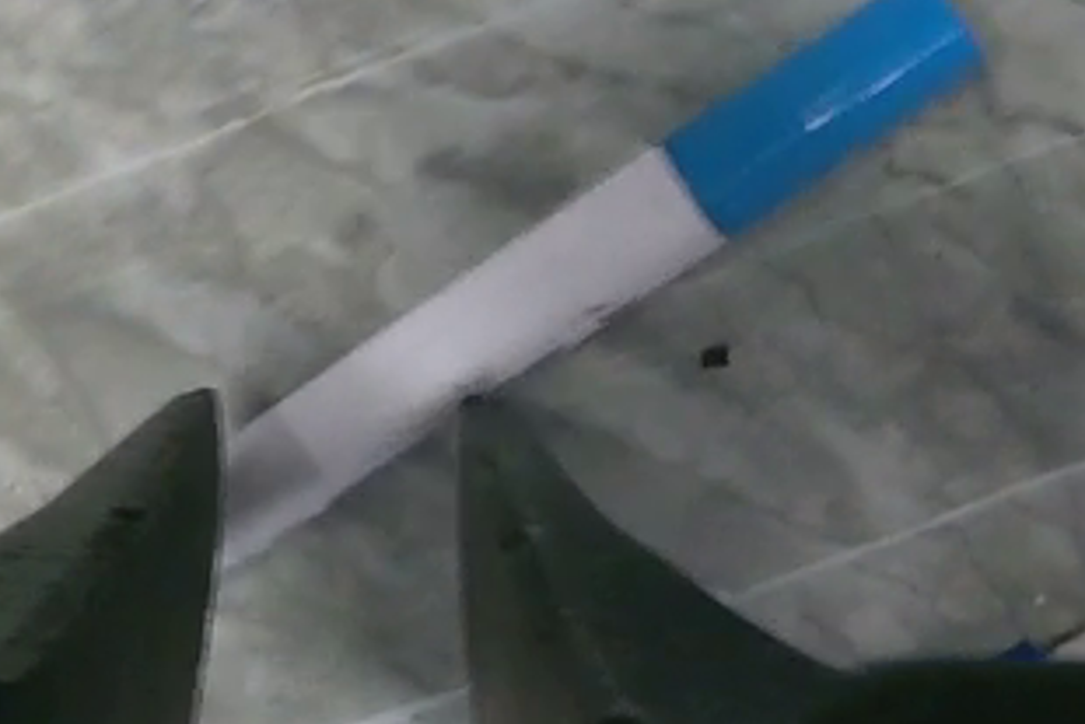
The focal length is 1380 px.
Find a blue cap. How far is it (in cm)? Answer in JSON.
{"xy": [771, 138], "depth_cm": 13.8}
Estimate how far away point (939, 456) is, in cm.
15.7
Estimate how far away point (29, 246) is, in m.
0.15
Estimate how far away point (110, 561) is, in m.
0.10
